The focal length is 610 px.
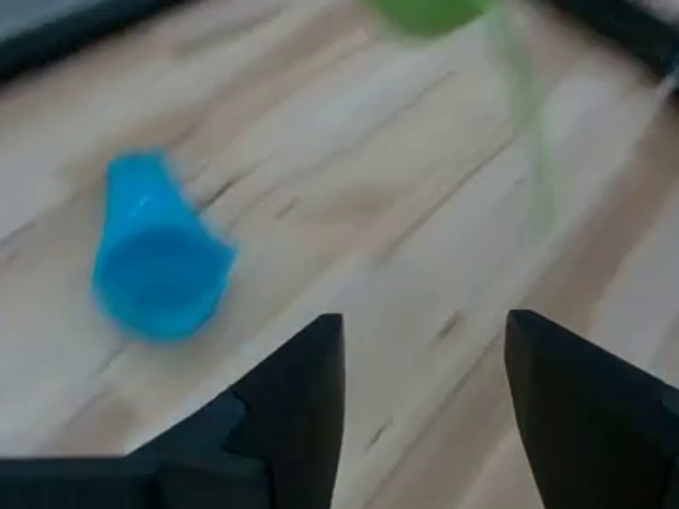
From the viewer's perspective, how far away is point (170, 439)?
0.211 feet

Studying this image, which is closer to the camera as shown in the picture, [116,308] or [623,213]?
[116,308]

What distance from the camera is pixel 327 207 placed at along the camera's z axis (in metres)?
0.385

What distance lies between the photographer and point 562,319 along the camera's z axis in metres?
0.365

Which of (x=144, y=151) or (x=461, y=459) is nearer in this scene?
(x=461, y=459)

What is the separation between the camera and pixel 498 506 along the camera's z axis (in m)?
0.292

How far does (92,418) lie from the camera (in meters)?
0.287

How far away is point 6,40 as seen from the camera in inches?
15.83

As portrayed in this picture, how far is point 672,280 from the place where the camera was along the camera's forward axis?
40.0cm

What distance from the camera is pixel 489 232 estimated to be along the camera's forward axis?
0.397m

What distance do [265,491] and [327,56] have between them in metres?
0.458

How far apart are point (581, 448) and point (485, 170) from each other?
37.6 centimetres

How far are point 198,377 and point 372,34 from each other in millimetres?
336

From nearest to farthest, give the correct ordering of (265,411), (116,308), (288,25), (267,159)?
(265,411), (116,308), (267,159), (288,25)

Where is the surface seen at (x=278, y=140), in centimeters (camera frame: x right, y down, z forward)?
(-4.1, -7.8, 41.3)

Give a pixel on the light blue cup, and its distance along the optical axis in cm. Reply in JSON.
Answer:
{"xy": [155, 256], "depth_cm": 31.4}

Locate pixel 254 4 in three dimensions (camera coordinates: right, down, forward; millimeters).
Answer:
(-71, -211, 505)

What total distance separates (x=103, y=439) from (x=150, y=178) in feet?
0.488
